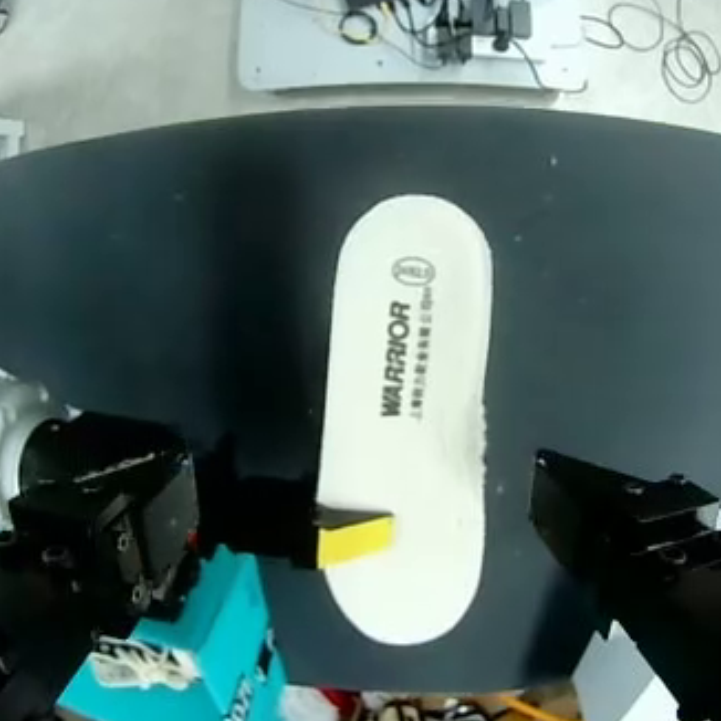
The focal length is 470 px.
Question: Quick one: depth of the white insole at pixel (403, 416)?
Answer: Looks like 20.0 centimetres.

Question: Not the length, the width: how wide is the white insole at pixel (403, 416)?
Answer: About 7.0 centimetres, judging by the image.

